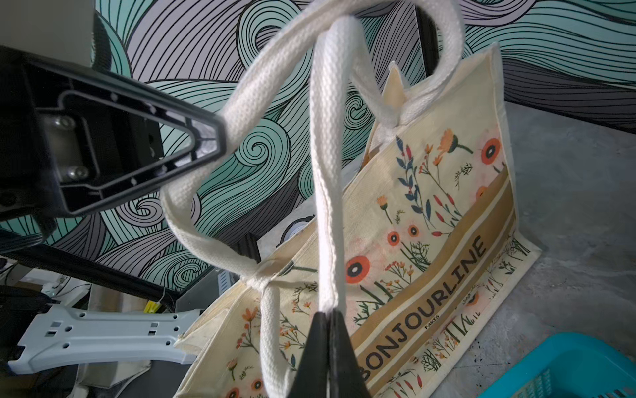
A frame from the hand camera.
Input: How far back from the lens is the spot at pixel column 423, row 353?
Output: 32.0 centimetres.
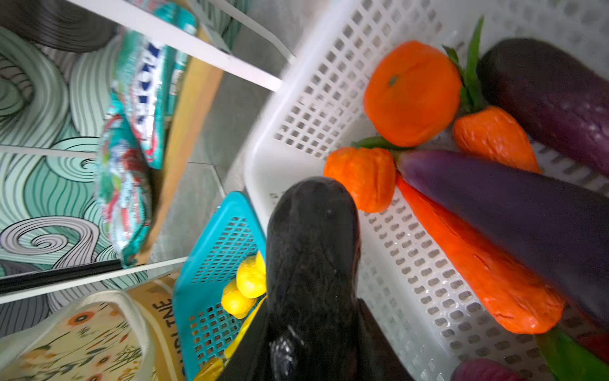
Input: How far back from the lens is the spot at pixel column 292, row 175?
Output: 24.0 centimetres.
